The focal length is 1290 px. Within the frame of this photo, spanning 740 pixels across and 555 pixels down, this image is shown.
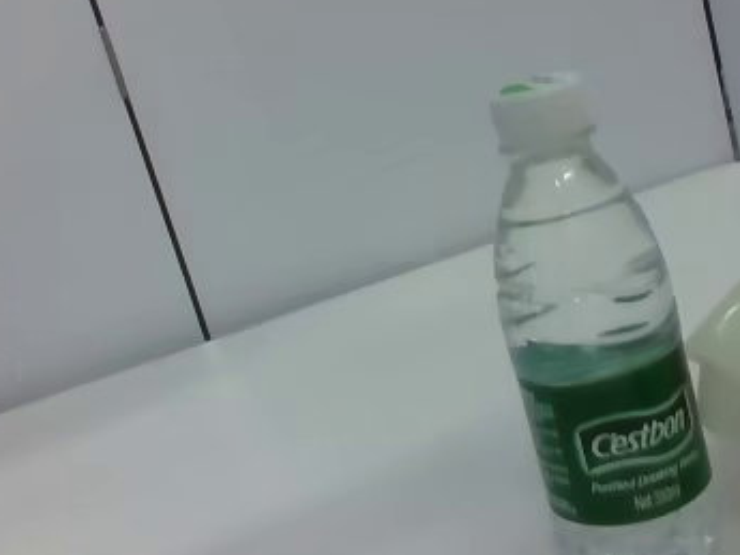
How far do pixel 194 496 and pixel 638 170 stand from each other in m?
0.45

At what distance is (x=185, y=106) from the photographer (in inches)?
33.68

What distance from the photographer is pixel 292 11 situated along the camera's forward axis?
854mm

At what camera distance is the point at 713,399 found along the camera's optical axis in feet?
1.56

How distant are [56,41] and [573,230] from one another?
1.631ft

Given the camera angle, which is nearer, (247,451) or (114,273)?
(247,451)

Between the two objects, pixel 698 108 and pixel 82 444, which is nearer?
pixel 82 444

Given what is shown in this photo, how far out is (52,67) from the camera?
82.9 cm

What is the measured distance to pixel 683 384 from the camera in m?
0.44

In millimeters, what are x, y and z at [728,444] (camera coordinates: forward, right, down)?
(540, 150, 70)

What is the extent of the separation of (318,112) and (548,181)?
46.6cm

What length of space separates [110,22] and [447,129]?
0.770ft

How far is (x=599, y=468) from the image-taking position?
437mm

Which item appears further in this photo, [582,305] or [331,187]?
[331,187]

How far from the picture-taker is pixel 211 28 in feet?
2.78

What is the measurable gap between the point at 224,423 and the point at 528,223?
0.34 metres

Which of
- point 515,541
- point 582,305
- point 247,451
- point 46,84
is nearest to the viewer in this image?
point 582,305

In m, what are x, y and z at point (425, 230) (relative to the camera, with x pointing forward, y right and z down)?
(0.912, 0.039, -0.033)

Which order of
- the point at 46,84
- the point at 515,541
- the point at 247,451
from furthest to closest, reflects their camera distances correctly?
the point at 46,84
the point at 247,451
the point at 515,541

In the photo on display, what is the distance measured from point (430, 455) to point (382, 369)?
13.2 centimetres

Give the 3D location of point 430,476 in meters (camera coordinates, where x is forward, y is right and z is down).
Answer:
(0.593, 0.027, 0.091)

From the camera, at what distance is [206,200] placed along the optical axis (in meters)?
0.87

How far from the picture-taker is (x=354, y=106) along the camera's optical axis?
0.88 meters
